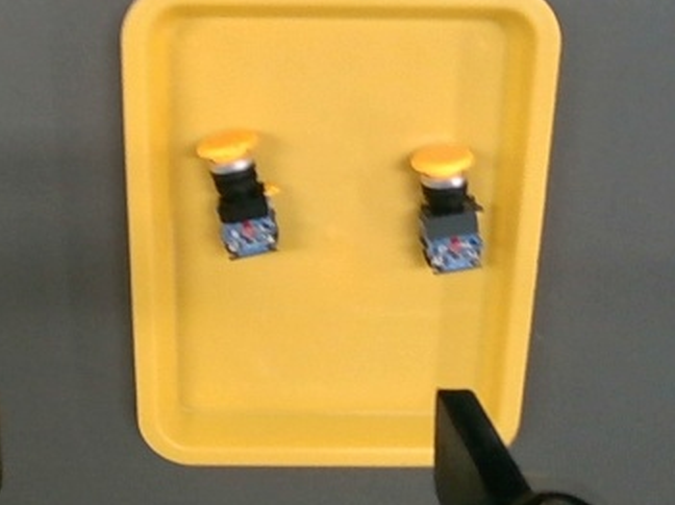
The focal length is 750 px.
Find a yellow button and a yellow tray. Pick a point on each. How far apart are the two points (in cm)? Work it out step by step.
Yellow button: at (441, 162), depth ≈ 46.9 cm
Yellow tray: at (299, 354), depth ≈ 53.7 cm
Difference across the image ≈ 16.3 cm
Depth difference = 53.7 - 46.9 = 6.8 cm
Straight-line distance = √(difference across the image² + depth difference²) = √(16.3² + 6.8²) = 17.7 cm
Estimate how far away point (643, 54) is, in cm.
48.1
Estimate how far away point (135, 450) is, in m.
0.561
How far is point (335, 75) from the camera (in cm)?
48.5
